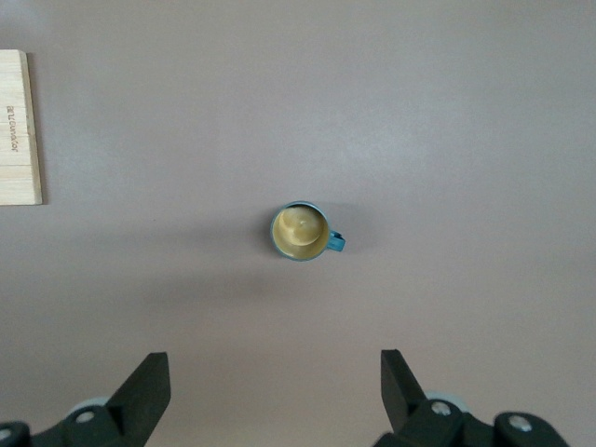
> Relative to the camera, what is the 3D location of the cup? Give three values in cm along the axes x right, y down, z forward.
0.4, 1.7, 59.5
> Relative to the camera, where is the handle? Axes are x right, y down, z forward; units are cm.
5.7, 3.1, 56.7
